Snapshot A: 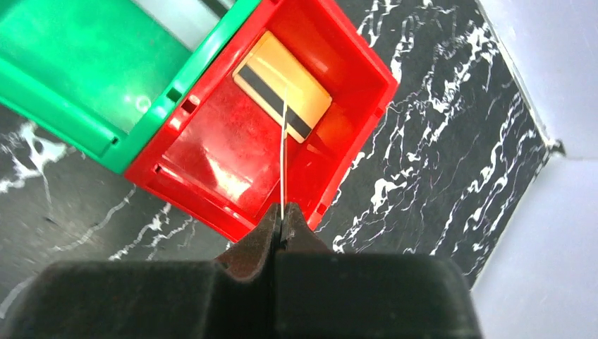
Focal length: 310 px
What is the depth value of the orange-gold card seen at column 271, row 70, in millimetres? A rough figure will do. 271
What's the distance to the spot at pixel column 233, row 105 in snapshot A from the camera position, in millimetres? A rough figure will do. 260
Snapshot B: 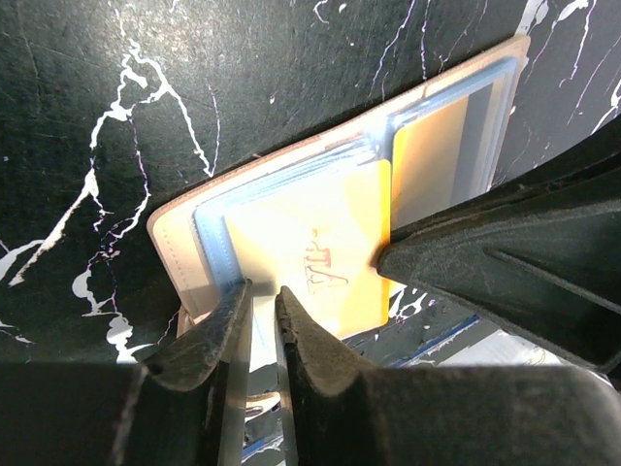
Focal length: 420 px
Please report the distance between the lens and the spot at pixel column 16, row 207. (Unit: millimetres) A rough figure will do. 87
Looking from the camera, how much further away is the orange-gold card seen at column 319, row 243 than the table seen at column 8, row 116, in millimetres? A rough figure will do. 72
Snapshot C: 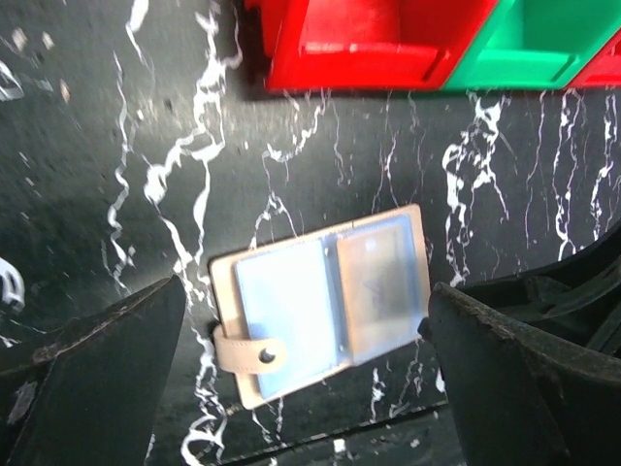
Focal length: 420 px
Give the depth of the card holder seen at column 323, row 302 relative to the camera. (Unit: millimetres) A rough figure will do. 281
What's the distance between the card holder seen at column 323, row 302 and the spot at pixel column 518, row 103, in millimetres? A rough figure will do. 234
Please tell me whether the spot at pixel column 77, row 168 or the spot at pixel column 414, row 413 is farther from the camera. spot at pixel column 414, row 413
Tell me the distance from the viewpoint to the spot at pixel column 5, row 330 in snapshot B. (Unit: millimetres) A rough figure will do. 104
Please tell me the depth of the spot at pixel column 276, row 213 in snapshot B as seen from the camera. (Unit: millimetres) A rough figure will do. 133
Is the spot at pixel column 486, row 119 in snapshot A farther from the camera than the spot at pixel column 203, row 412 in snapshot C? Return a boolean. True
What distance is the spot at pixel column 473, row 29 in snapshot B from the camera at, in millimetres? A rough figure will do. 149
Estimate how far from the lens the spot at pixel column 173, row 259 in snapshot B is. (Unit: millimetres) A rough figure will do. 122
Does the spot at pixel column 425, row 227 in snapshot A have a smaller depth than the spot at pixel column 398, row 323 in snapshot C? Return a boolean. False
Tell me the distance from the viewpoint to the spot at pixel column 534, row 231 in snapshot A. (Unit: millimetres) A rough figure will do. 479
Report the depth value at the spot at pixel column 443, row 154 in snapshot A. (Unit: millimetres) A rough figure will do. 394
